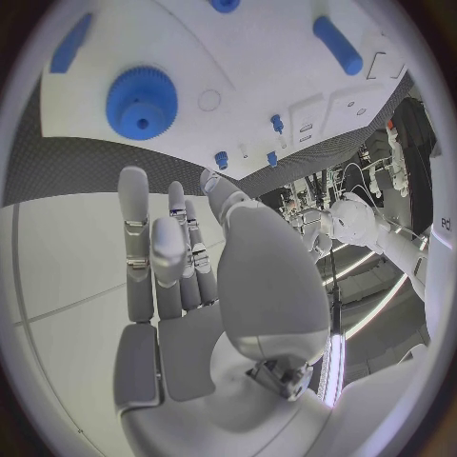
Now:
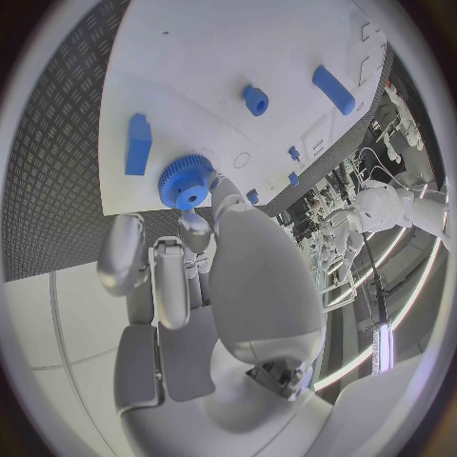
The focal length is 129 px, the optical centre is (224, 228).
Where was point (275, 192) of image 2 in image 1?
[250, 168]
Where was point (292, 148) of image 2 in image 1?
[276, 116]
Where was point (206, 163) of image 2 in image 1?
[160, 83]
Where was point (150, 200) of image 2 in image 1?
[98, 122]
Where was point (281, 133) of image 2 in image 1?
[264, 87]
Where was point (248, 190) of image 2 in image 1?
[217, 152]
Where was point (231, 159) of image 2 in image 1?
[196, 94]
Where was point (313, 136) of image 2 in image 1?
[303, 113]
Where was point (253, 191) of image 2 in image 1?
[223, 154]
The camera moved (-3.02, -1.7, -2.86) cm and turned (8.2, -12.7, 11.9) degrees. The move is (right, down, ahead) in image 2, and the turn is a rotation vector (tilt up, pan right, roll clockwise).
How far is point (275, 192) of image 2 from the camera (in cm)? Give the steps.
Match in image 1: (250, 168)
Lens distortion: too large to triangulate
Depth ≈ 33.8 cm
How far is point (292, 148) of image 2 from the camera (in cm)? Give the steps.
Match in image 1: (276, 116)
Lens distortion: too large to triangulate
Depth ≈ 17.3 cm
